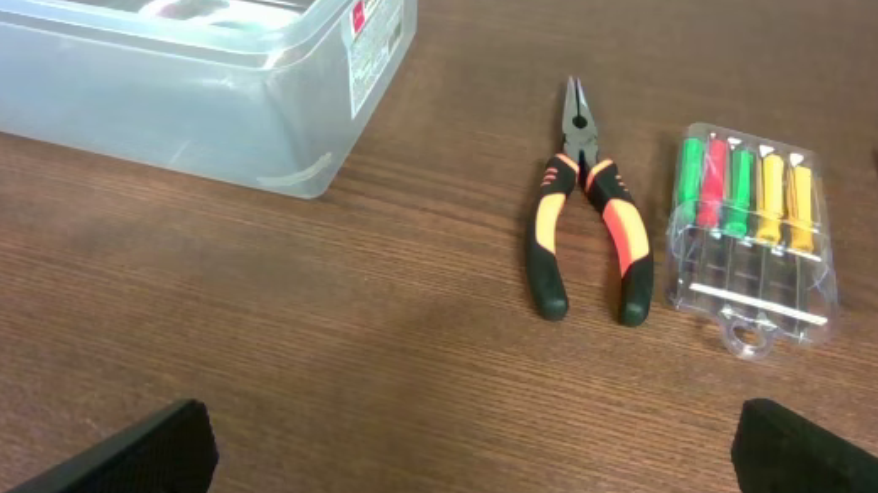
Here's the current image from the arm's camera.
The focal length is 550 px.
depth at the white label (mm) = 265
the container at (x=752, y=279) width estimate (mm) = 73
